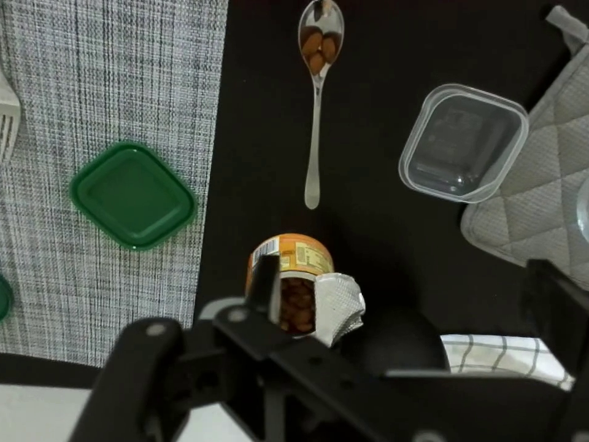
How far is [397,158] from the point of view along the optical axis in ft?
1.272

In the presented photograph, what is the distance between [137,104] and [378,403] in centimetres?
33.9

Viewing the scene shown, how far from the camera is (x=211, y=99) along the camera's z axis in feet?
1.179

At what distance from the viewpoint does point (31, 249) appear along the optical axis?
0.428 meters

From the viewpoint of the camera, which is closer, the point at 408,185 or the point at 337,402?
the point at 337,402

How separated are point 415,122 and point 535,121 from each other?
0.351 feet

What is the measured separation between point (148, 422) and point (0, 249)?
0.423 meters

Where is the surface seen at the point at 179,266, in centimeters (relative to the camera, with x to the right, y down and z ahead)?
(-11.1, 4.4, 44.2)

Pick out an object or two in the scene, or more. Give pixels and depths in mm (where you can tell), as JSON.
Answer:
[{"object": "clear square open tub", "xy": [464, 144]}, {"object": "fork", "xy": [2, 110], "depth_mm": 358}, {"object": "silver spoon", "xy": [315, 135], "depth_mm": 373}]

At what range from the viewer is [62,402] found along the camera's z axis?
0.520 meters

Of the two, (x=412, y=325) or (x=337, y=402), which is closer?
(x=337, y=402)

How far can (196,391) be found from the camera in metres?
0.115

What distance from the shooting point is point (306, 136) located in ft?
1.234

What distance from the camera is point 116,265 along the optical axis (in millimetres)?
441

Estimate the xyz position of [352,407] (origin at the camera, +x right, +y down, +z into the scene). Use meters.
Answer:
(0.010, 0.032, 0.077)

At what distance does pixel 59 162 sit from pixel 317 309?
0.249m

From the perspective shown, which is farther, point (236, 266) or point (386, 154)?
point (236, 266)

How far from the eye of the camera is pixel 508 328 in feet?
1.623
